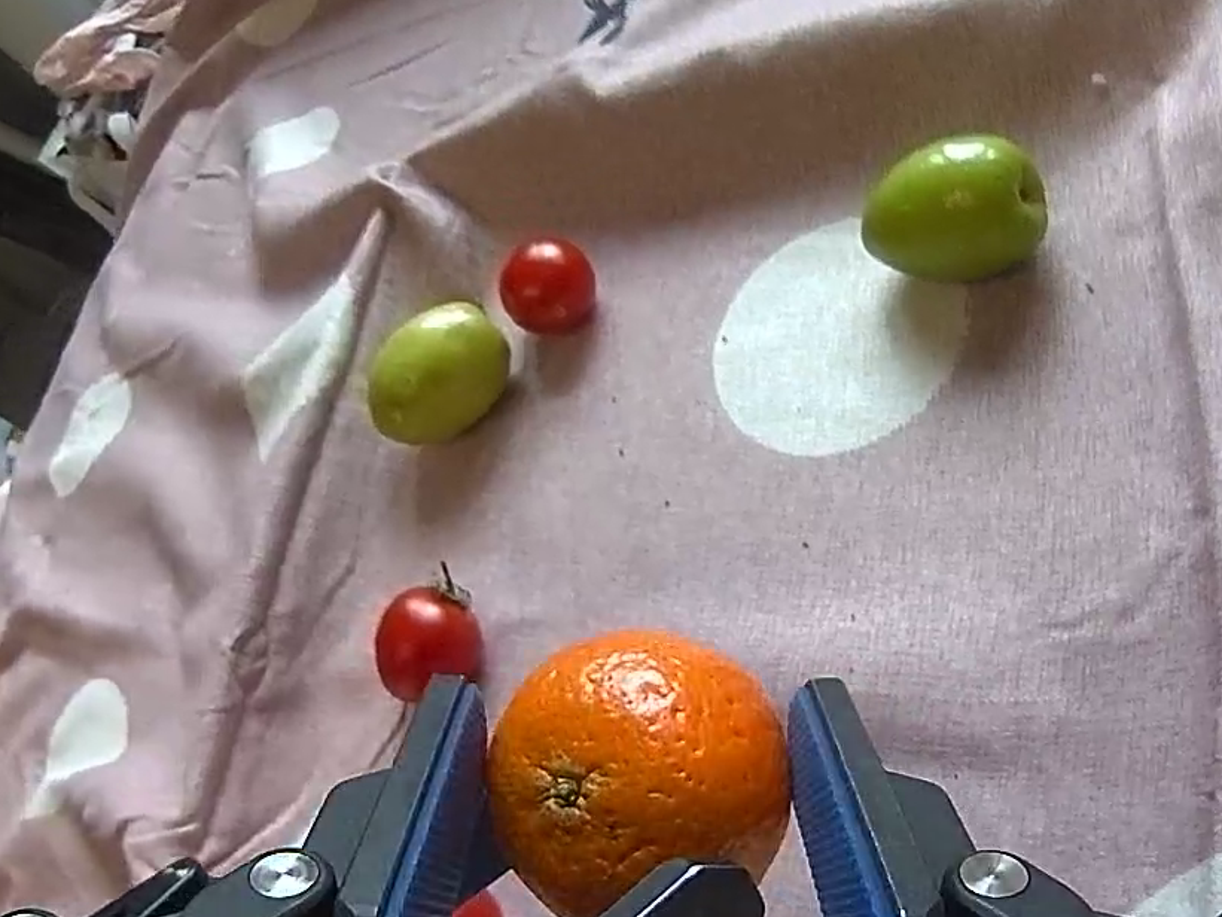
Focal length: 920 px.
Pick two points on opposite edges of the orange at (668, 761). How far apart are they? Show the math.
Real size ~ 3.9 cm
Opposite edges: (492, 809), (783, 730)
Apparent size = sqrt((783 - 492)**2 + (809 - 730)**2) = 302 px
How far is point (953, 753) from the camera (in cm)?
16.5
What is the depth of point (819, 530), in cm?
20.4
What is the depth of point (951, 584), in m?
0.18
